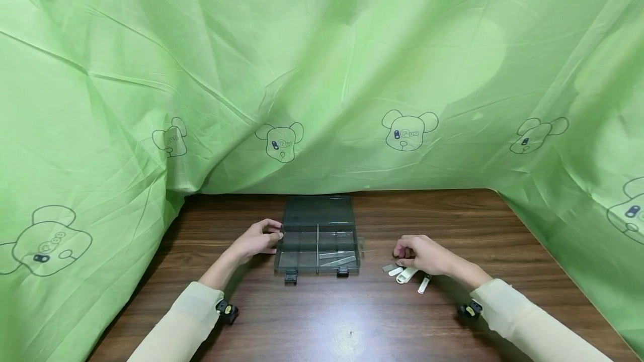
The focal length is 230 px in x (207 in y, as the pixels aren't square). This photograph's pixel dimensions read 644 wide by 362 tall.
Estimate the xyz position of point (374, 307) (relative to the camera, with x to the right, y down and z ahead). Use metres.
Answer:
(0.106, 0.294, 0.486)

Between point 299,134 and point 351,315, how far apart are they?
44.0 centimetres

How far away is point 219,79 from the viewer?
1.448 ft

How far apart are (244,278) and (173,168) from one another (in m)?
0.36

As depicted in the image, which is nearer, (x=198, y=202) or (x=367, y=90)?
(x=367, y=90)

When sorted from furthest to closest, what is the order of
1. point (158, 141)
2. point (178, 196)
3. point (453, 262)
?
point (178, 196) → point (158, 141) → point (453, 262)

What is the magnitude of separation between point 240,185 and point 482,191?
0.76 meters

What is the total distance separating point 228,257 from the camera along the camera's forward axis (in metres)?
0.46

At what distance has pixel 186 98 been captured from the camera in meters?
0.49

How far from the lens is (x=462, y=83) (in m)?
0.46

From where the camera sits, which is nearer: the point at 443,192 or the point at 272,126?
the point at 272,126

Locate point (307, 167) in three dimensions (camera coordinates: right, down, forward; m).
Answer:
(-0.043, -0.037, 0.617)

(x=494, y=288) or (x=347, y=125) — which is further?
(x=347, y=125)

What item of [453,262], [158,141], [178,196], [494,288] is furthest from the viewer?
[178,196]

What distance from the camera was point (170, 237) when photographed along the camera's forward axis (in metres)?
0.64

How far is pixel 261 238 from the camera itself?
510 millimetres

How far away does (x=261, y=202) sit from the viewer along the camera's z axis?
0.77 metres

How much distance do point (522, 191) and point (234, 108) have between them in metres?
0.79

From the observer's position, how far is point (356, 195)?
29.76 inches

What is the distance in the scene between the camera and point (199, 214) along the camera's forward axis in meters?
0.70

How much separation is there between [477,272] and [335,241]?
311 mm

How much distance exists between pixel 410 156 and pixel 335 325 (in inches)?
17.89

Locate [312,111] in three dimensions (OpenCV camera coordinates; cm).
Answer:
(-2.4, -16.2, 49.6)
